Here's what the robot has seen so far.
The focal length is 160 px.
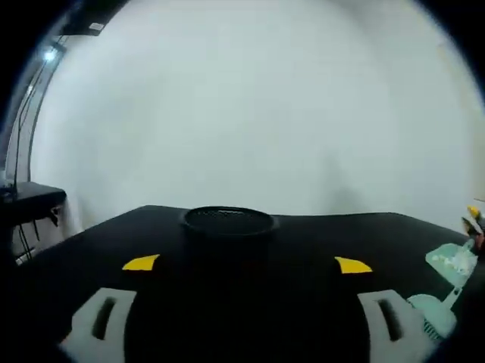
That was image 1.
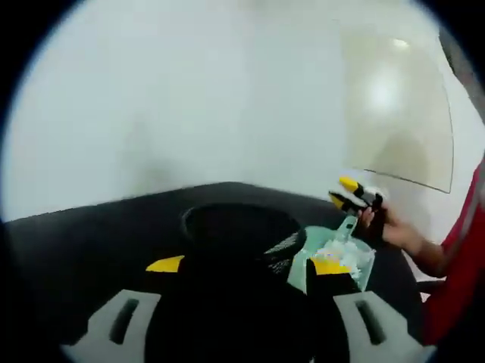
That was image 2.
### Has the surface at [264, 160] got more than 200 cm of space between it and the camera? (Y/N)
N

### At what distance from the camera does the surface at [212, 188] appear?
Looks like 62.0 cm.

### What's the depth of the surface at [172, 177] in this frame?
Roughly 54.5 cm from the viewpoint.

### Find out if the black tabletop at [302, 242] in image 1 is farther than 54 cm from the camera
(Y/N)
N

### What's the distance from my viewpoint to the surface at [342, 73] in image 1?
That's 50.9 cm.

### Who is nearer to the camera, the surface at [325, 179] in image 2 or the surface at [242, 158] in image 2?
Pretty sure it's the surface at [325, 179] in image 2.

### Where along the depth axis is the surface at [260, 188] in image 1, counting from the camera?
About 54.1 cm from the camera.

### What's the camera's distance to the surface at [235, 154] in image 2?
Estimated at 80.8 cm.

